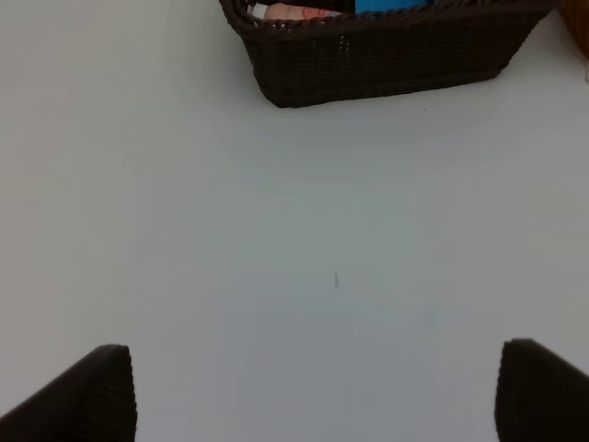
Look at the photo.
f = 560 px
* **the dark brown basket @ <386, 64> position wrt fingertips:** 5.6 centimeters to the right, 2.7 centimeters up, 28.3 centimeters forward
